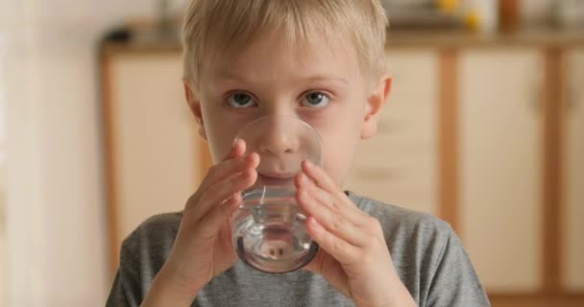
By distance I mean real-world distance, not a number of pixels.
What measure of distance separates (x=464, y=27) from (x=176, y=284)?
2616 mm

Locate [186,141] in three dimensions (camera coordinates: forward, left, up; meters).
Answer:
(3.29, 0.37, 0.04)

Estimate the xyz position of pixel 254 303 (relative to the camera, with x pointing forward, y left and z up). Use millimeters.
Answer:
(1155, 47, -187)

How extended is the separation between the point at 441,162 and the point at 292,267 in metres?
2.42

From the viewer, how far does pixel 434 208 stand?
3.34 metres

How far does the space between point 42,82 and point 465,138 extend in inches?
59.1

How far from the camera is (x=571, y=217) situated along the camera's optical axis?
331cm

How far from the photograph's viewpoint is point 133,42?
3.29 m

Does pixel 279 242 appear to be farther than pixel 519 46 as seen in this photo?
No

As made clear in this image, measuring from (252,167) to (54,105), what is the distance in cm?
182

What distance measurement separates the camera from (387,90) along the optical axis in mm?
1254

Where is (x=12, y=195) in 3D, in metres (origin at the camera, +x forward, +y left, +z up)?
(2.27, 0.68, -0.10)

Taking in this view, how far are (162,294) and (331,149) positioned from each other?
25 cm

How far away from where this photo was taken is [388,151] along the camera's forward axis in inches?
130

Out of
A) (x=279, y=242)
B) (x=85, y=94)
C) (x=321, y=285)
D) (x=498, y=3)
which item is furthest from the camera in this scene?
(x=498, y=3)

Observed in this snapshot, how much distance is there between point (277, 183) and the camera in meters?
0.94

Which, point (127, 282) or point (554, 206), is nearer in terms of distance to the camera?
point (127, 282)

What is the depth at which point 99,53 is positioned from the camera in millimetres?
3240

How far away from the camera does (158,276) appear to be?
1.03 m

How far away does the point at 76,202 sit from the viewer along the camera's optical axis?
285 centimetres

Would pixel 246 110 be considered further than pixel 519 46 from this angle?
No

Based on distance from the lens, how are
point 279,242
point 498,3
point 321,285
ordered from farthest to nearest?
point 498,3
point 321,285
point 279,242

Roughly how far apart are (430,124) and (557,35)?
0.53 meters
